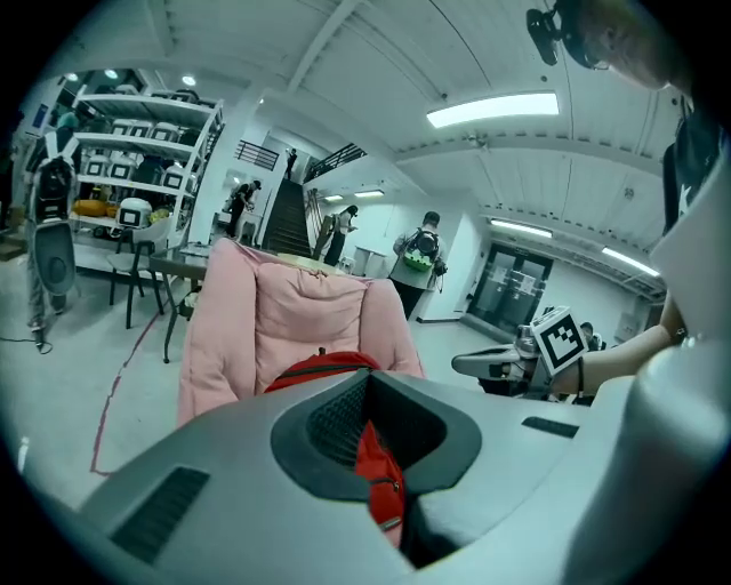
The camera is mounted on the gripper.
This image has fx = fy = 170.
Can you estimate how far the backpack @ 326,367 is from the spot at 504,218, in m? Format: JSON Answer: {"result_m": 4.33}
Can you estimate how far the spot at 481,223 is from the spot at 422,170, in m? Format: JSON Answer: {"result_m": 2.00}
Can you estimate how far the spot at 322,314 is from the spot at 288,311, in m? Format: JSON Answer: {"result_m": 0.10}
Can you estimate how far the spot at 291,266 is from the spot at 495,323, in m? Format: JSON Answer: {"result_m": 5.72}
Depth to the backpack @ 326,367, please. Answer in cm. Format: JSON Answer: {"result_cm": 38}
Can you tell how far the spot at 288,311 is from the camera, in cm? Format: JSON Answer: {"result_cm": 46}
